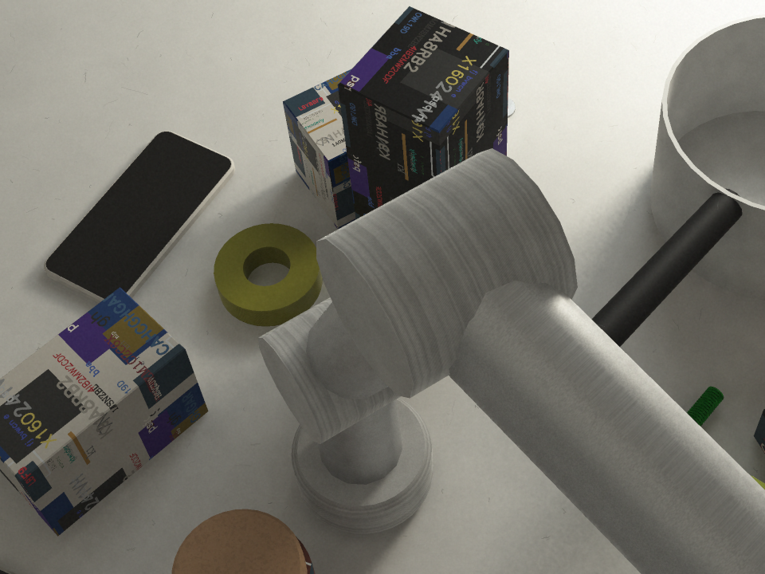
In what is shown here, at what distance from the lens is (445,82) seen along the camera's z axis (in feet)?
2.307

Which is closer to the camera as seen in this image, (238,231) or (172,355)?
(172,355)

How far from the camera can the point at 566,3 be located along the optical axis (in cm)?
100.8

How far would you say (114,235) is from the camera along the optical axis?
0.900m

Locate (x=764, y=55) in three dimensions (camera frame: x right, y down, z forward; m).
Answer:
(0.262, -0.159, 0.886)

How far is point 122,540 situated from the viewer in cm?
78.1

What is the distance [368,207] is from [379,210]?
1.125 ft

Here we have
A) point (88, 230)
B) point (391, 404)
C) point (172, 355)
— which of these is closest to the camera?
point (391, 404)

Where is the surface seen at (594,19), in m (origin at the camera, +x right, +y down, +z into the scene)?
(0.163, -0.206, 0.997)

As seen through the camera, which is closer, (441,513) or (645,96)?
(441,513)

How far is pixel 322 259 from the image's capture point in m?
0.462

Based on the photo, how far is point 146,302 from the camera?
87.7cm

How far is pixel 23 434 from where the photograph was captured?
73.7 centimetres

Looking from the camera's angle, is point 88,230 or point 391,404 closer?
point 391,404

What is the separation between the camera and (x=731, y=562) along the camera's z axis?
41.0 centimetres

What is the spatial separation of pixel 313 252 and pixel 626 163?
0.234 meters

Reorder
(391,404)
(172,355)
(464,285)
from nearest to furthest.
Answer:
(464,285)
(391,404)
(172,355)

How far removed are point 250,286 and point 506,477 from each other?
21.1cm

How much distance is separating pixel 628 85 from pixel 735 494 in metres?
0.585

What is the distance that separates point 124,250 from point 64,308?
5.7 cm

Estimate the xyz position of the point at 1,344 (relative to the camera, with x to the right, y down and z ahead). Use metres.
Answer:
(-0.255, 0.039, 0.865)

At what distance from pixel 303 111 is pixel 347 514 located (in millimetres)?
276

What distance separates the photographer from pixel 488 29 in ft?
3.274
